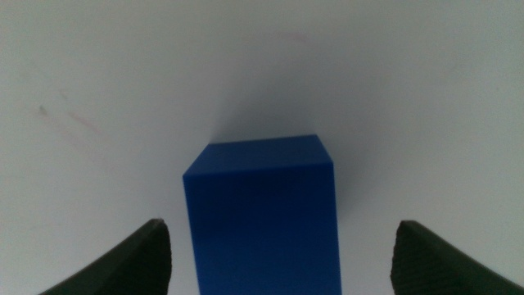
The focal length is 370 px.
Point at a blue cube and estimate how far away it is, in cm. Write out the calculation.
Location: (259, 183)
Opposite edges: (190, 223), (335, 214)
Size in pixels = sqrt((335 - 190)**2 + (223 - 214)**2) = 145 px
True size ~ 5.1 cm
Distance = focal length * true size / size in pixels = 370 * 5.1 / 145 = 13.0 cm
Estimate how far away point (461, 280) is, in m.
0.08
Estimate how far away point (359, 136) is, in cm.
16.7
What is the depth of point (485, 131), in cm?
16.6
